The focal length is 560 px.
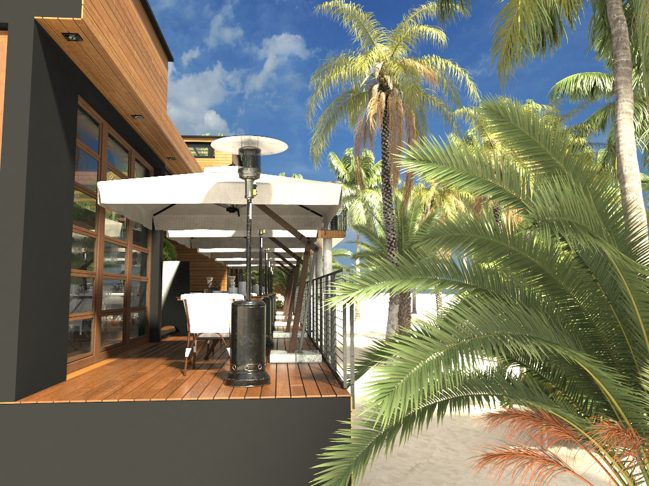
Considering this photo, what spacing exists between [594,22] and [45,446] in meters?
14.7

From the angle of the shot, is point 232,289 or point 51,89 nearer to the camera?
point 51,89

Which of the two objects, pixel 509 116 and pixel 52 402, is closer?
pixel 52 402

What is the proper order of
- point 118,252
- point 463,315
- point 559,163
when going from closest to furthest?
point 463,315, point 559,163, point 118,252

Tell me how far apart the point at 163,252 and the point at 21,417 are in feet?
41.3

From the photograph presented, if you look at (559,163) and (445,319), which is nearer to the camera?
(559,163)

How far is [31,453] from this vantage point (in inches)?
163

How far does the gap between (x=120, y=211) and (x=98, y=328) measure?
1.40m

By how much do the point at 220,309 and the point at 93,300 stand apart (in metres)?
1.84

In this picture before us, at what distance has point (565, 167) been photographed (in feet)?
15.6

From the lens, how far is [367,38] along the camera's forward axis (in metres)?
20.8

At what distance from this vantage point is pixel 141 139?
312 inches

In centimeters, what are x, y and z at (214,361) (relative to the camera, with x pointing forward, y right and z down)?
(654, -128, 150)

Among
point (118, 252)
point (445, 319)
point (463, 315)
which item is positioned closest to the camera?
point (463, 315)

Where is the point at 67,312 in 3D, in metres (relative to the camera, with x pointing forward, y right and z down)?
(5.19, -2.37, 0.74)

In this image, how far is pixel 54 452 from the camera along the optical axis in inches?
163

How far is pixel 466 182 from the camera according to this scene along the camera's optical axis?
4.02 meters

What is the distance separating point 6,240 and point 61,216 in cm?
80

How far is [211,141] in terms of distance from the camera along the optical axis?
2287cm

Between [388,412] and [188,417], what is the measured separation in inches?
76.8

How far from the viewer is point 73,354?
5763 mm

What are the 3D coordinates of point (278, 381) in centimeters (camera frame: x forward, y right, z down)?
(504, -41, 134)

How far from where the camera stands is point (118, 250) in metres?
7.34
